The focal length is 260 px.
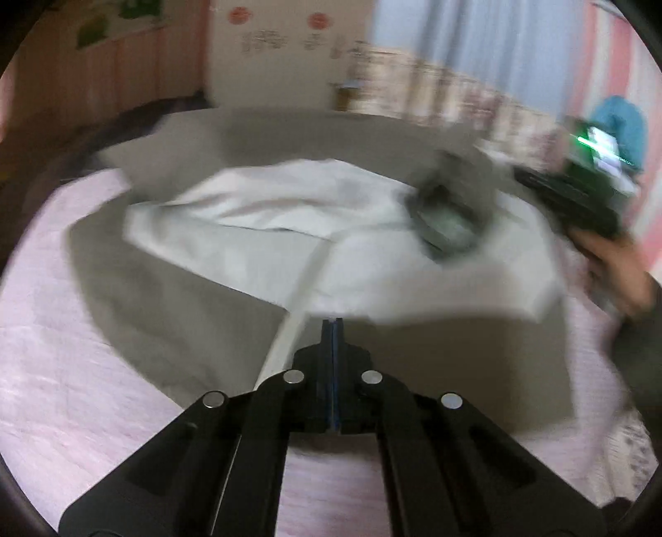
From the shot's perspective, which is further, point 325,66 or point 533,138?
point 325,66

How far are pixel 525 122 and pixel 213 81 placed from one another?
2448mm

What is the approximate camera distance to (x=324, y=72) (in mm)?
2044

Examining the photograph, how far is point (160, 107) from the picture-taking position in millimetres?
1622

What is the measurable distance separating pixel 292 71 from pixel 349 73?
23.45 inches

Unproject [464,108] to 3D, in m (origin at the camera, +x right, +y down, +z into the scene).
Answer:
(0.388, -0.454, 0.567)

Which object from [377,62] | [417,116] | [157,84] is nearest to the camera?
[377,62]

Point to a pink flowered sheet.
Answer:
[50, 364]

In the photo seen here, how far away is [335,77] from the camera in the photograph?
2.11 meters

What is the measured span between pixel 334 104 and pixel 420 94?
1.58m

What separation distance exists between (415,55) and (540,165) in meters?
0.58

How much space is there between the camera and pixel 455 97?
53.7 cm

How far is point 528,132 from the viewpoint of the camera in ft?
1.94

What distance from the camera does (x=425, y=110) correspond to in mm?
544

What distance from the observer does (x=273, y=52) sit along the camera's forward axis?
5.691 ft

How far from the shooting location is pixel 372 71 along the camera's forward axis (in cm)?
49.9

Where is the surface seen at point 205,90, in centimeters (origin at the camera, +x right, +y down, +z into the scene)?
(-143.8, -198.5, 213.3)

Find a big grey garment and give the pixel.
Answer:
(178,330)

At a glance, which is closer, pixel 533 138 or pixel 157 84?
pixel 533 138
